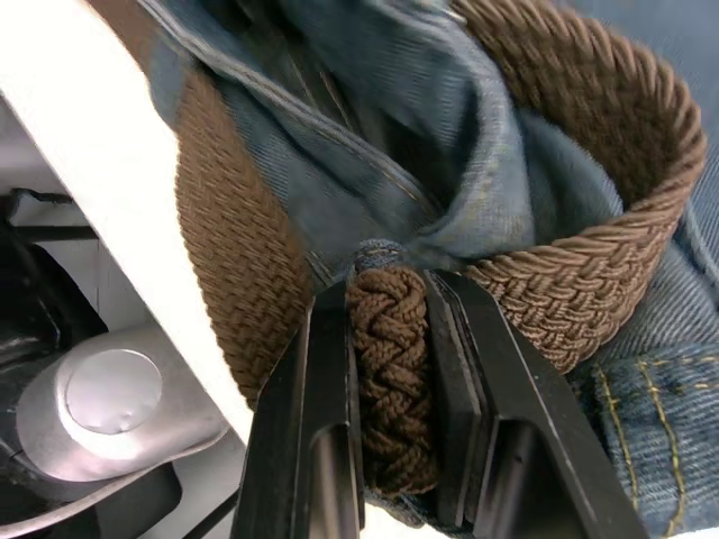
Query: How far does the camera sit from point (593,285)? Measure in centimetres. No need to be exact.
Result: 8 centimetres from the camera.
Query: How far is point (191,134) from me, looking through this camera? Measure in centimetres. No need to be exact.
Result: Somewhere near 13 centimetres.
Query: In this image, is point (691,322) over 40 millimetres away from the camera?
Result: Yes
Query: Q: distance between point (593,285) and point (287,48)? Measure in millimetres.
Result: Approximately 116 millimetres.
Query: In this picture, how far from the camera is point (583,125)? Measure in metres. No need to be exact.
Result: 0.10 metres from the camera.
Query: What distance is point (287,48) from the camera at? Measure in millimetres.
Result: 142 millimetres.
